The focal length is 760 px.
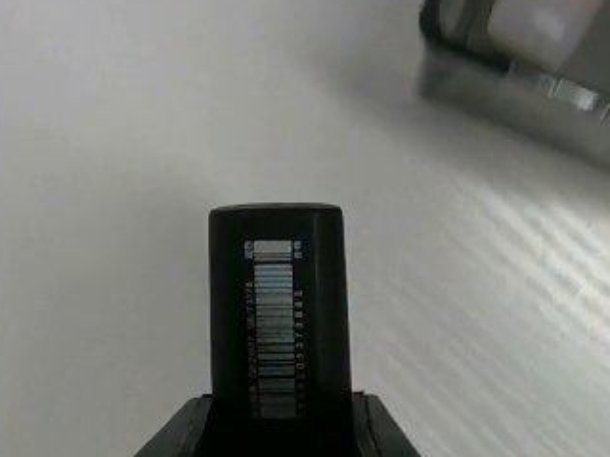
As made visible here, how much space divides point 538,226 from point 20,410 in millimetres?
155

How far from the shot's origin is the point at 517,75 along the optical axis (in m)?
0.147

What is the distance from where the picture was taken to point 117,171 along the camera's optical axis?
0.214 meters

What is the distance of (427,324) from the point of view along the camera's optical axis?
0.208 m

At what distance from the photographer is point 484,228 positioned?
208 millimetres

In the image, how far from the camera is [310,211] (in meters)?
0.139

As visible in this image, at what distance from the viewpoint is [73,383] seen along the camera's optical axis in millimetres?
212

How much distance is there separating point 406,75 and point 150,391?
113mm

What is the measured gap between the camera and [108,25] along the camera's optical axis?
0.215 meters

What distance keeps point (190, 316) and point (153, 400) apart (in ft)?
0.086

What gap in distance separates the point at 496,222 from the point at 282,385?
0.319 feet

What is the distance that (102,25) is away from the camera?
21.5 cm

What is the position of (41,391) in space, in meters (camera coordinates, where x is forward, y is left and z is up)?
(0.213, 0.075, -0.046)

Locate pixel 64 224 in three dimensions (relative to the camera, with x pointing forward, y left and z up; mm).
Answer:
(214, 68, 1)

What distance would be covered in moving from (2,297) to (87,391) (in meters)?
0.036

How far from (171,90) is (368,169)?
58 millimetres

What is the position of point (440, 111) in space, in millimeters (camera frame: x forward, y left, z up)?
(209, -37, 31)

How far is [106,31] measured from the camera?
21.5 cm
